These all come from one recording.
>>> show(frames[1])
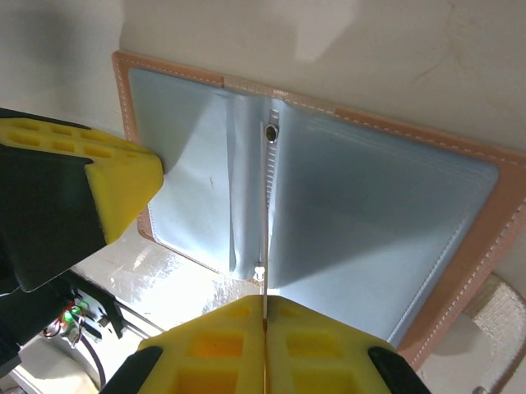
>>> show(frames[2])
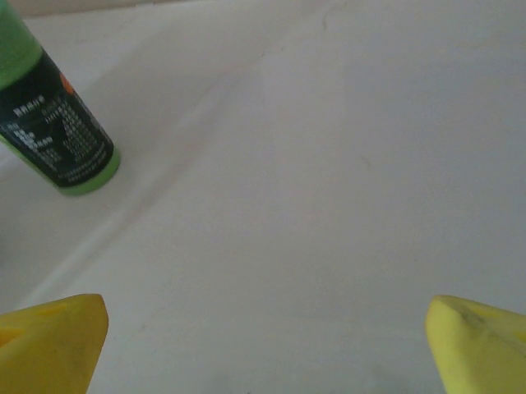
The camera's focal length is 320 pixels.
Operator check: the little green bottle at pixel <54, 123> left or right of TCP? Left
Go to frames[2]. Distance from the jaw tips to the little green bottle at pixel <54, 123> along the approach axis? 106 mm
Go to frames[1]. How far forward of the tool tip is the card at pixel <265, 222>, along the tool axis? 45 mm
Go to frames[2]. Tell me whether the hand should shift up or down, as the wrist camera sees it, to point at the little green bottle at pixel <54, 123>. Up
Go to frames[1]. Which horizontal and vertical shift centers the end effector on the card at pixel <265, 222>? Left by 0 mm, up by 4 mm
